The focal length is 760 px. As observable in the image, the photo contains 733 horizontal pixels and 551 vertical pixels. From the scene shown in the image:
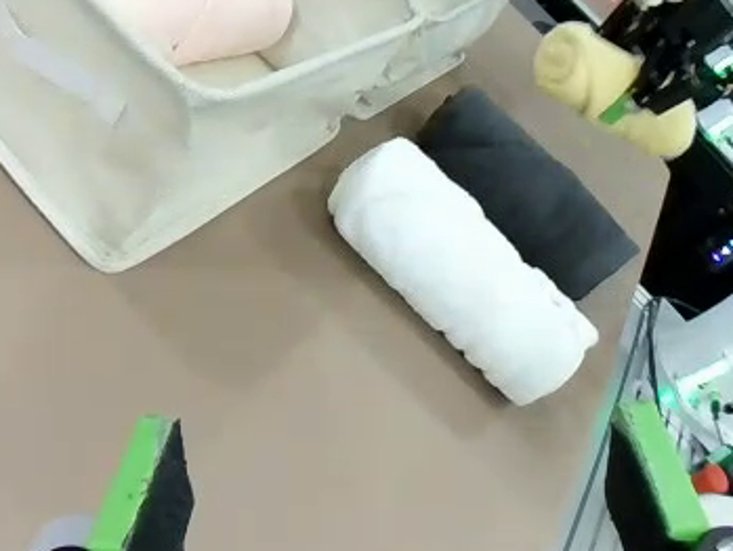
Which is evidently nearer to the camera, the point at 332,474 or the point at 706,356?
the point at 332,474

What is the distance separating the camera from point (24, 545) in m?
0.30

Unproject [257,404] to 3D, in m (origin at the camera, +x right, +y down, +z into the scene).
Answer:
(-0.062, 0.073, 0.425)

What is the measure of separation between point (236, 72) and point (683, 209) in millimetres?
1881

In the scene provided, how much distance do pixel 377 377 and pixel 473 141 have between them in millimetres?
245

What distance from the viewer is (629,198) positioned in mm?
922

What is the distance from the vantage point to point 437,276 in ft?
1.67

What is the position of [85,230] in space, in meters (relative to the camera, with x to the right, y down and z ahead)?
(-0.157, -0.024, 0.407)

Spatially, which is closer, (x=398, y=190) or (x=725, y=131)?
(x=398, y=190)

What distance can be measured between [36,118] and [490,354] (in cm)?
32.7

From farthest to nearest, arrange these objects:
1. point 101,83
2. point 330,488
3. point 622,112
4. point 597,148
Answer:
point 597,148 > point 622,112 > point 330,488 > point 101,83

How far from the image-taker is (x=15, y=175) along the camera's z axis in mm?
403

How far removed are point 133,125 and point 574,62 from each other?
0.49 metres

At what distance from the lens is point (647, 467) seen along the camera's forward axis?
0.12 m

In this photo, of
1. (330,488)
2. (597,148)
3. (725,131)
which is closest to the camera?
(330,488)

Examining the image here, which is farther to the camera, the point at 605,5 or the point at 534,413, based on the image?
the point at 605,5

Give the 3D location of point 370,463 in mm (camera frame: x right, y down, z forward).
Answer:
(2, 112, 447)

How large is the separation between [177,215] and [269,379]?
110mm

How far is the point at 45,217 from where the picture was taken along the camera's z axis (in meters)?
0.41

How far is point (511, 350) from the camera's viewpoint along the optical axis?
0.51 metres

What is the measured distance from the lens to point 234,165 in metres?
0.45

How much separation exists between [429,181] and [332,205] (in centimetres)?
7.0

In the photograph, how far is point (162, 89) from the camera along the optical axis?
33.6 centimetres
